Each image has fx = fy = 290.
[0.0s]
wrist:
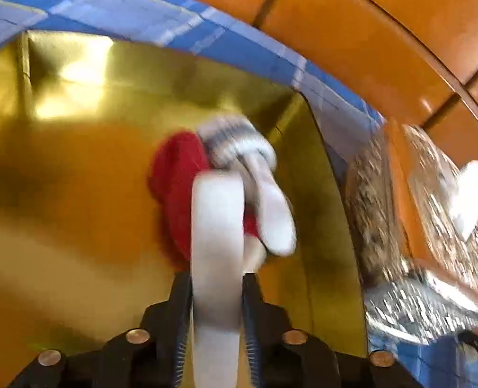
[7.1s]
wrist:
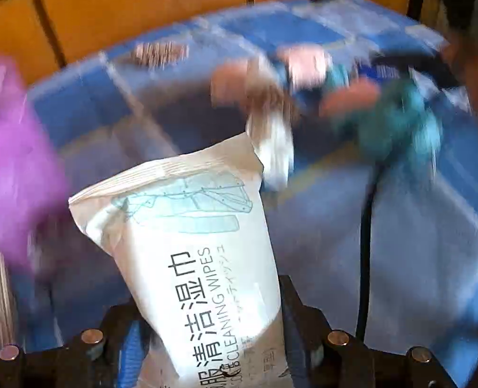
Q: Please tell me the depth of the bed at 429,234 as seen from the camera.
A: 0.184 m
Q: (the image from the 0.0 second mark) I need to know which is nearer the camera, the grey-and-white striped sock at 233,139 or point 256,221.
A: Point 256,221
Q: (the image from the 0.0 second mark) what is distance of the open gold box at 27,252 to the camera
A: 0.139 m
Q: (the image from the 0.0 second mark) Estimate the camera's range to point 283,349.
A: 0.069 m
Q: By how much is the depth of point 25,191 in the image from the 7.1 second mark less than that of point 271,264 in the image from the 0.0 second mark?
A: 0.091 m
